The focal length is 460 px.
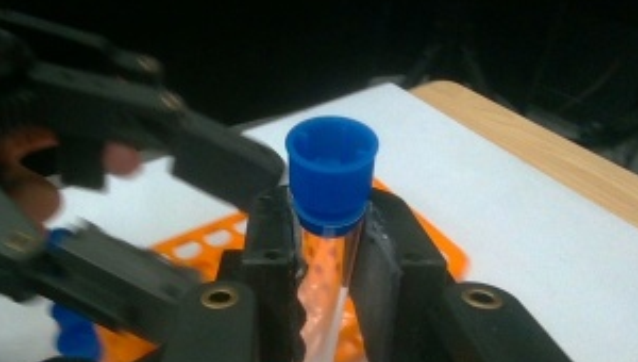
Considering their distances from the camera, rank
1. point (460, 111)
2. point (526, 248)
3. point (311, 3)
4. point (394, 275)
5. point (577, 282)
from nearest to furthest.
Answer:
point (394, 275) < point (577, 282) < point (526, 248) < point (460, 111) < point (311, 3)

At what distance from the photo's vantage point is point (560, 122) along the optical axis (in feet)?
4.96

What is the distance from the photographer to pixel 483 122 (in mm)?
557

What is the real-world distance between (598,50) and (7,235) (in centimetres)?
155.9

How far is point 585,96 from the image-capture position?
4.735 ft

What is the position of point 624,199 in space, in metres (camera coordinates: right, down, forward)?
(0.279, 0.017, 0.449)

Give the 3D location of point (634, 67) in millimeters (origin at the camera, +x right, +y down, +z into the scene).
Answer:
(868, -312, 1369)

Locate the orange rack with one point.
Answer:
(424,226)

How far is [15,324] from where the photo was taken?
31.3cm

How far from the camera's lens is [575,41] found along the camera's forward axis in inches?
54.18

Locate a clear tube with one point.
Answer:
(322, 299)

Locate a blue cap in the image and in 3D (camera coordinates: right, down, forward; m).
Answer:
(332, 173), at (0.002, -0.001, 0.067)

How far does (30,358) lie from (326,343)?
0.937 ft

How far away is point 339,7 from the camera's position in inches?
51.28

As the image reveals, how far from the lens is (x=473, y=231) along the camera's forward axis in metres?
0.39

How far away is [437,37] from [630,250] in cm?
127.6

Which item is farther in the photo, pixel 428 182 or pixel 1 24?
pixel 428 182

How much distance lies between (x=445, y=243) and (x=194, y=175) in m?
0.20

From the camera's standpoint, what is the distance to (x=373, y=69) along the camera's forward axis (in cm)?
151.5

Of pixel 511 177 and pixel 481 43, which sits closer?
pixel 511 177
